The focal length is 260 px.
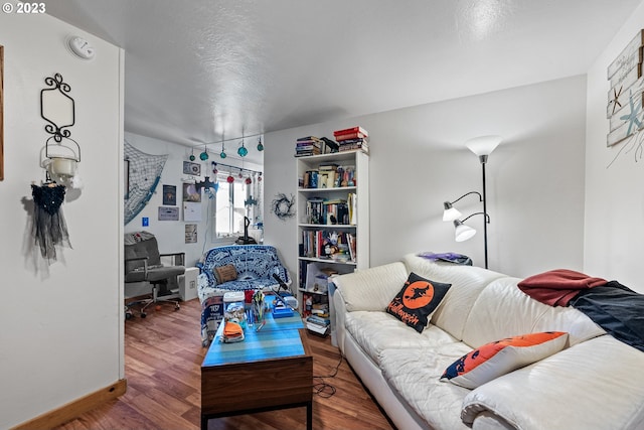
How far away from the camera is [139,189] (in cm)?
360

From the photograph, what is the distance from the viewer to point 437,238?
247cm

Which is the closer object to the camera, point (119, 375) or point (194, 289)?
point (119, 375)

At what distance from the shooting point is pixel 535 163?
2.11 m

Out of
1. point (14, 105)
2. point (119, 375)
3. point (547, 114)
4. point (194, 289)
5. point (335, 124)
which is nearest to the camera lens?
point (14, 105)

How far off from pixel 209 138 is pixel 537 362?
4.06 meters

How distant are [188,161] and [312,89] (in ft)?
9.41

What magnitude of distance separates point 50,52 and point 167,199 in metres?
2.71

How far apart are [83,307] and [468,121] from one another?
3.22 meters

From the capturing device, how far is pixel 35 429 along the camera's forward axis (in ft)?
4.46

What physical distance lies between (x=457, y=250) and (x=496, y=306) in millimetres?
880

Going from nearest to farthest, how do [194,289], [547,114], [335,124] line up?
[547,114] < [335,124] < [194,289]

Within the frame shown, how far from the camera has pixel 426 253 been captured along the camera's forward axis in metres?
2.43

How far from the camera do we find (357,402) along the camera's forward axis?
65.1 inches

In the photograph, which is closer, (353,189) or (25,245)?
(25,245)

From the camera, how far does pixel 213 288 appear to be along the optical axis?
2.62 m

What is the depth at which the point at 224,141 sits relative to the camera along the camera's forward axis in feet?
12.7

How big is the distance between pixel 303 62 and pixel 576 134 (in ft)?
7.03

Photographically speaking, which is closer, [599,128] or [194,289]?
[599,128]

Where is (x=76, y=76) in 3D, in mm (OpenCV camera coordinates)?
(-1456, -825, 1533)

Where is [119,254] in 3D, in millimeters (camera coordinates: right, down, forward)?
(-1363, 264, 1733)

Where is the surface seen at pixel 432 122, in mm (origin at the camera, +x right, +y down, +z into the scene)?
(1072, -901, 2510)

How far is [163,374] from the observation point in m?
1.91
